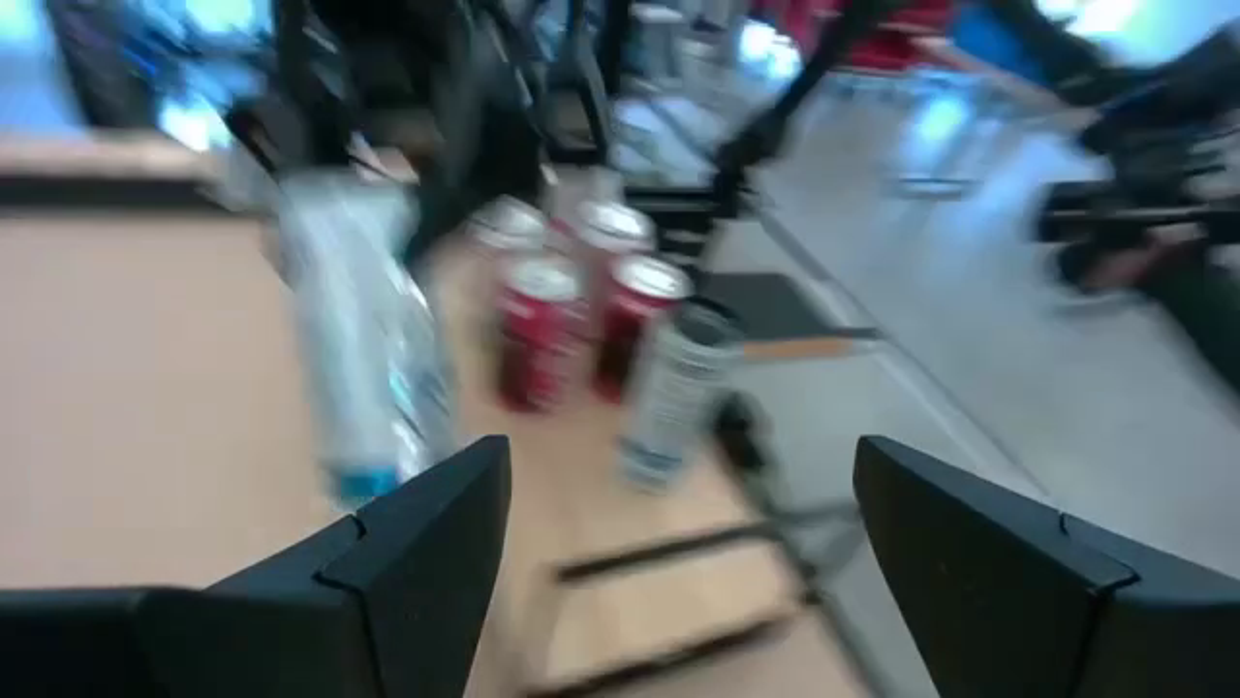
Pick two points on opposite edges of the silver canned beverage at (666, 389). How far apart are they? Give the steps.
True size: about 5.7 cm
Endpoints: (638, 376), (712, 411)
Size in pixels = sqrt((712 - 638)^2 + (411 - 376)^2) = 82 px
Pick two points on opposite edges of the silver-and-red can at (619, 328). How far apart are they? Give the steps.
True size: about 10.8 cm
Endpoints: (595, 366), (662, 262)
Size in pixels = sqrt((662 - 595)^2 + (366 - 262)^2) = 124 px
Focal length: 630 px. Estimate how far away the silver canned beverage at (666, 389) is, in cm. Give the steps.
Depth = focal length * true size / size in pixels = 630 * 5.7 / 82 = 43.8 cm
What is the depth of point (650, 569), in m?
0.460
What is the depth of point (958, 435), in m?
2.048
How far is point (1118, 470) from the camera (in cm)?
209.8
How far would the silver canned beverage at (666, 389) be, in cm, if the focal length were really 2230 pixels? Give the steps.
Depth = focal length * true size / size in pixels = 2230 * 5.7 / 82 = 155.0 cm
